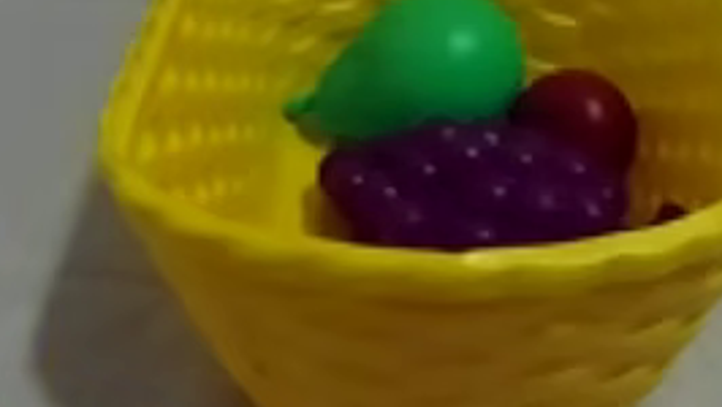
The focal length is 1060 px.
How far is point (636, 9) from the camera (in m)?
0.41
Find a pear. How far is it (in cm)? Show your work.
Location: (416, 61)
Endpoints: (321, 74), (522, 43)
Size in pixels = sqrt((522 - 321)**2 + (74 - 43)**2) = 203 px
True size ~ 8.2 cm
Depth = focal length * true size / size in pixels = 1060 * 8.2 / 203 = 42.8 cm
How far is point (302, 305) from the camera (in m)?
0.25
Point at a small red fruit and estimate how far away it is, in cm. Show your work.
Location: (579, 109)
Endpoints: (531, 83), (636, 144)
Size in pixels = sqrt((636 - 531)**2 + (144 - 83)**2) = 121 px
True size ~ 4.6 cm
Depth = focal length * true size / size in pixels = 1060 * 4.6 / 121 = 40.3 cm
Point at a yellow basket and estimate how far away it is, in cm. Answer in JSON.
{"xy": [348, 354], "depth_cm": 26.0}
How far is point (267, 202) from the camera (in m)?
0.40
